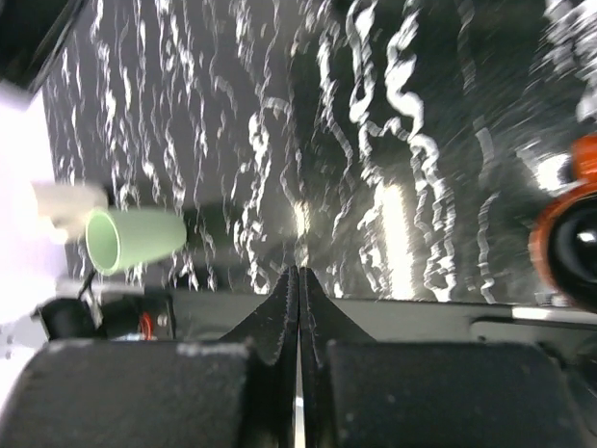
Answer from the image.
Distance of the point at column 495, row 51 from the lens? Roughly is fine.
Maybe 28 centimeters.
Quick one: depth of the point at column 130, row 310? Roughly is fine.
I'd say 58 centimeters.
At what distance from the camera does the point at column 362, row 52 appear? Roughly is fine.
Maybe 35 centimeters.
